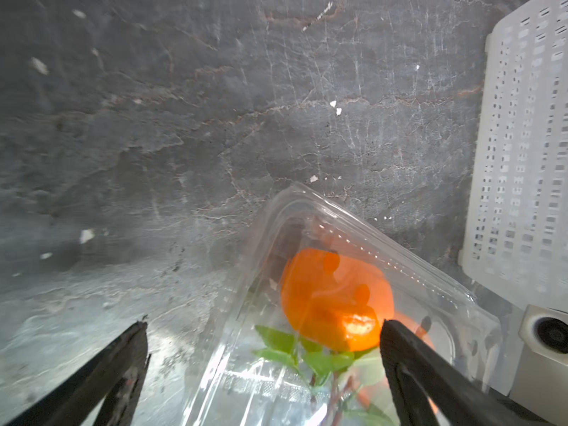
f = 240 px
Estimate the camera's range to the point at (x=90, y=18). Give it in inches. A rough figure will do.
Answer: 4 in
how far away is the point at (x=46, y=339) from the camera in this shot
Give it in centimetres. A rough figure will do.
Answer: 10 cm
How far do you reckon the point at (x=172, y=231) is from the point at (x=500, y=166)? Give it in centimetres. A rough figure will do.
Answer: 33 cm
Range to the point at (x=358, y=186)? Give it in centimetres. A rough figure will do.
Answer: 20 cm
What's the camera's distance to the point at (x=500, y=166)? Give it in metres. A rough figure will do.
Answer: 0.27 m
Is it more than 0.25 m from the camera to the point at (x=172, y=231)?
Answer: no
